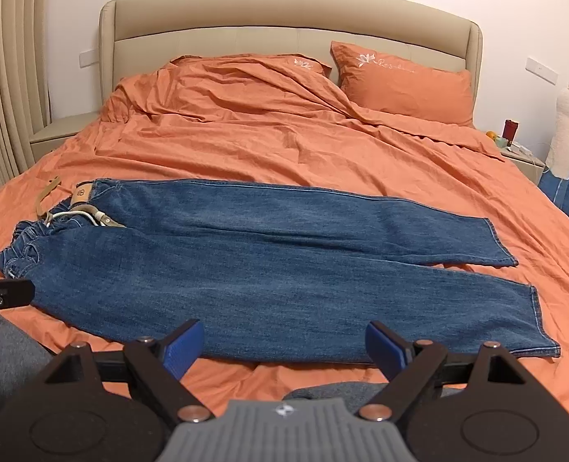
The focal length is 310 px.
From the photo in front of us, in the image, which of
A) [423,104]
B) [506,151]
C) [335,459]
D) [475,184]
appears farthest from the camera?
[506,151]

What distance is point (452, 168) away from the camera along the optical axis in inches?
30.03

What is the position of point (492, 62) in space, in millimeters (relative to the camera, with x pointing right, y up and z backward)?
(1211, 1021, -1308)

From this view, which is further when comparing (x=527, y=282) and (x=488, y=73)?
(x=488, y=73)

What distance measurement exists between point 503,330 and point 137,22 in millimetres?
1761

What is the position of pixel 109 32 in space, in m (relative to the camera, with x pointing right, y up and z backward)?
(-0.881, 1.026, -1.136)

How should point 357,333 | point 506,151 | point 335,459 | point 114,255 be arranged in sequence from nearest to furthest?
point 335,459 → point 357,333 → point 114,255 → point 506,151

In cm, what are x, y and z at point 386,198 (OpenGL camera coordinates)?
(21.2, 6.9, -61.7)

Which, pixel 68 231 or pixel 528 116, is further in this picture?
pixel 528 116

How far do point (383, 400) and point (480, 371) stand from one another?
0.032 meters

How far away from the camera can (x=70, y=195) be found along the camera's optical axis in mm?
587

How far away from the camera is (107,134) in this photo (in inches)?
34.72

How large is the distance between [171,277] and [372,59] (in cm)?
121.5

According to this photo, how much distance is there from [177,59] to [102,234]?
110.4cm

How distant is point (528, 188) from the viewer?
78.1 cm

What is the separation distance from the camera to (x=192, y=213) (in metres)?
0.547

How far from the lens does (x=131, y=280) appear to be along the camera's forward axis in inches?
15.61

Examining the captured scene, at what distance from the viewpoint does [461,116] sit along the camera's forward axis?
1.153m

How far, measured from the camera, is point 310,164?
73.4cm

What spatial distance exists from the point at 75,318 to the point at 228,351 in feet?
0.686

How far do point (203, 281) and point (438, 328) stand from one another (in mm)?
320

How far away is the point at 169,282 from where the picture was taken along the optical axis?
40.3cm
